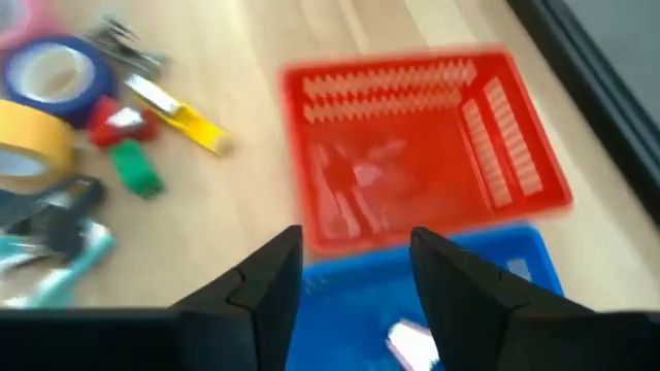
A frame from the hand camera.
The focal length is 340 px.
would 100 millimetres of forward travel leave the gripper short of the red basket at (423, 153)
Yes
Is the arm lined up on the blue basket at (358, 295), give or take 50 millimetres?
No
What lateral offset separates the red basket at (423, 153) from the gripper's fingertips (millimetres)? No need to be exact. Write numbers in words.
Right by sixty-one millimetres
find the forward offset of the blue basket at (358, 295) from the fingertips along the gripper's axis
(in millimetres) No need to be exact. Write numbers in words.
Seventy-eight millimetres
